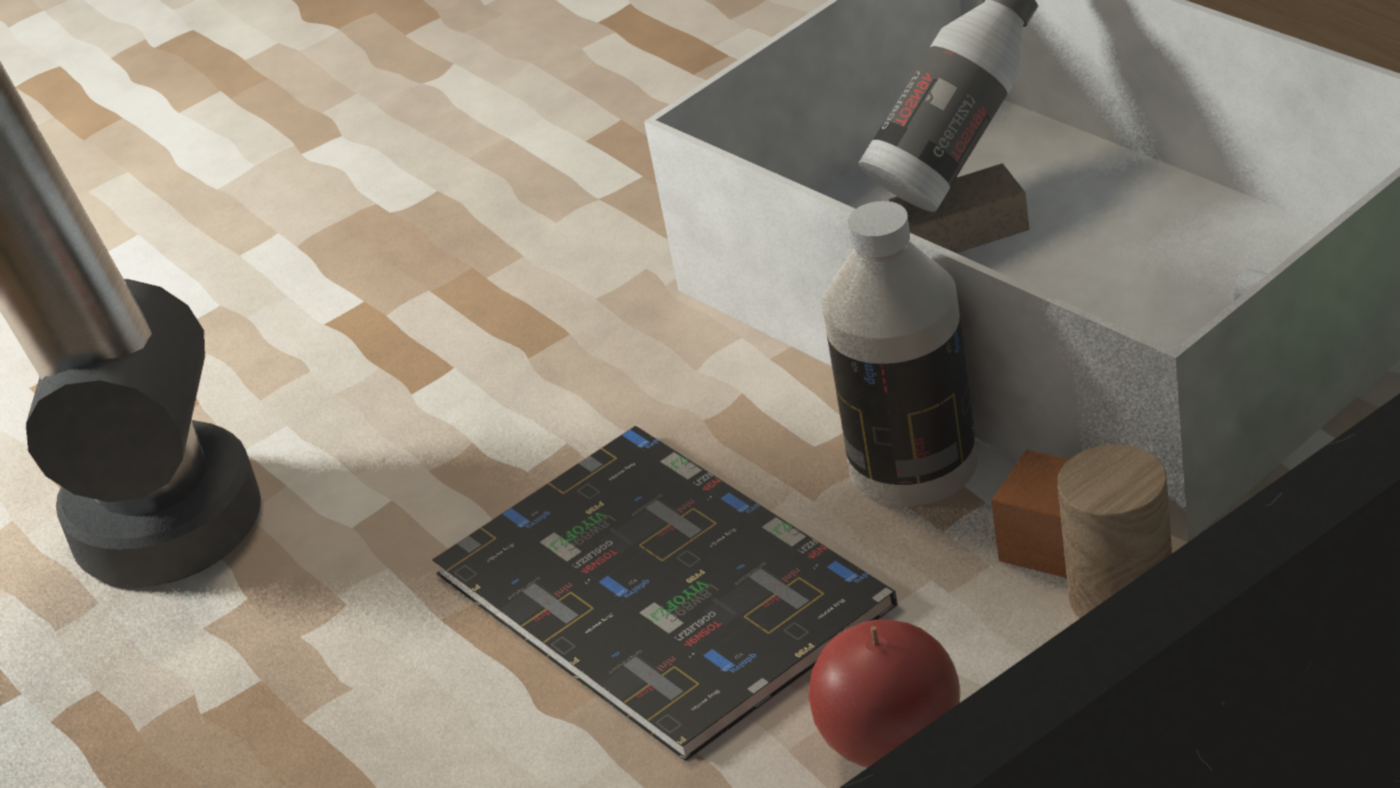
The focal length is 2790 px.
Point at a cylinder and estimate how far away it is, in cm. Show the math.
Position in the image: (1111, 520)
Edges: (1063, 534), (1169, 523)
Apparent size = √((1169 - 1063)² + (534 - 523)²) = 107 px
Physical size ≈ 5.1 cm
Distance = focal length · physical size / apparent size = 2790 · 5.1 / 107 = 133.0 cm
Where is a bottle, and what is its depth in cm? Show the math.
Position in the image: (899, 365)
Edges: (831, 363), (962, 343)
Apparent size = √((962 - 831)² + (363 - 343)²) = 133 px
Physical size ≈ 6.8 cm
Distance = focal length · physical size / apparent size = 2790 · 6.8 / 133 = 142.6 cm
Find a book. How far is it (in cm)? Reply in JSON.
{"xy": [663, 589], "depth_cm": 143.6}
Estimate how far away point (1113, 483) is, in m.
1.344
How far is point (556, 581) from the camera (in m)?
1.454
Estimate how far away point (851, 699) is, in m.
1.289
